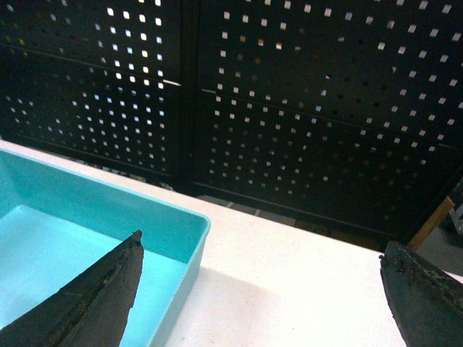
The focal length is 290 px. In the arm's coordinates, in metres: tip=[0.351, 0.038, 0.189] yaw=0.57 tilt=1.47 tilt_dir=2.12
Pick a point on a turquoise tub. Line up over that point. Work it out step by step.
Turquoise tub: pixel (63, 217)
Going straight down, the gripper lands: below the picture
Error right in the picture ≈ -0.243 m
Error up in the picture ≈ 0.242 m
Picture right, in the arm's axes = (cos(yaw), sin(yaw)) = (cos(0.57), sin(0.57)) = (0.842, 0.540)
Picture up, in the arm's axes = (-sin(yaw), cos(yaw)) = (-0.540, 0.842)
Move = error right * picture right + error up * picture up = -0.243 * (0.842, 0.540) + 0.242 * (-0.540, 0.842) = (-0.335, 0.073) m
Goal = tip + move = (0.351, 0.038) + (-0.335, 0.073) = (0.016, 0.111) m
Length of the move = sqrt((-0.335)^2 + 0.073^2) = 0.343 m
Already lined up (within 0.02 m)? 0.343 >= 0.02, so no
